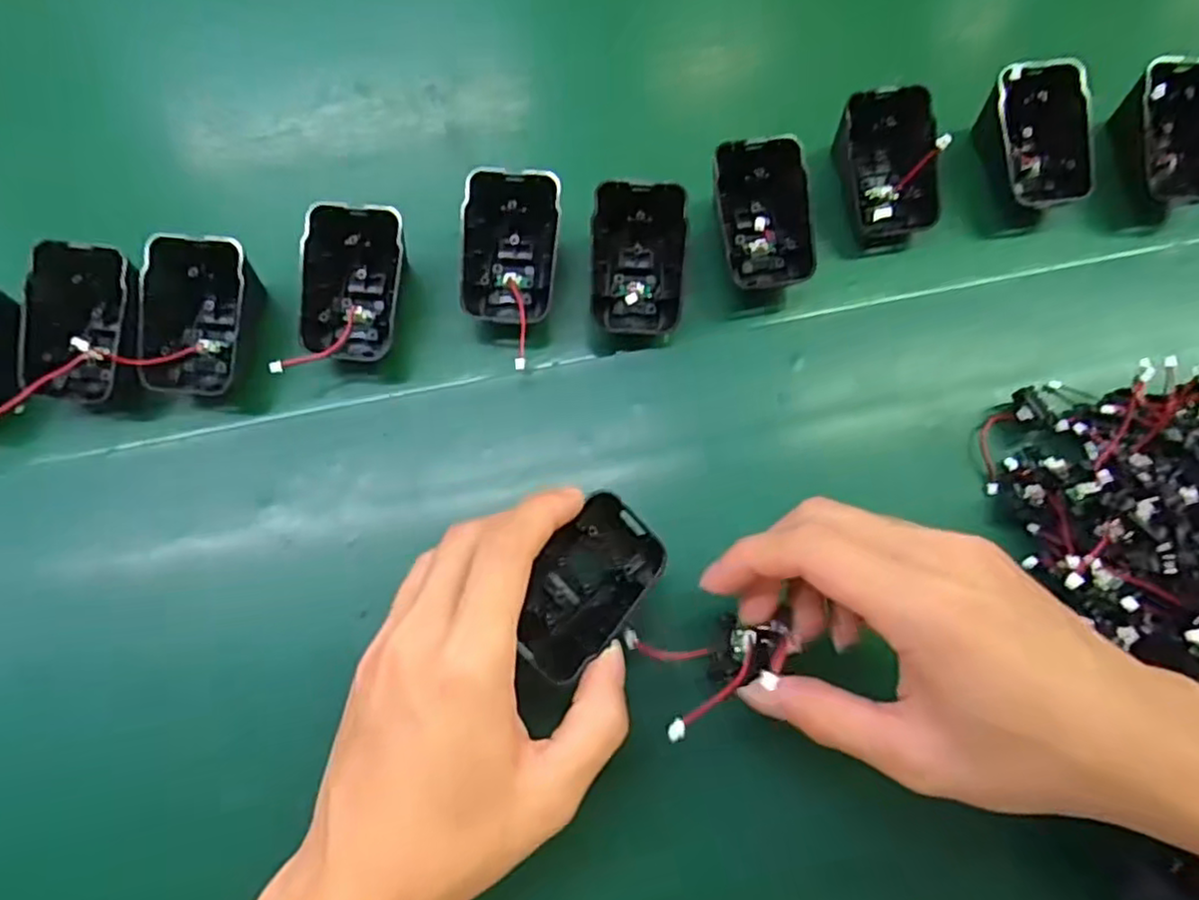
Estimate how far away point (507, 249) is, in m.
0.31
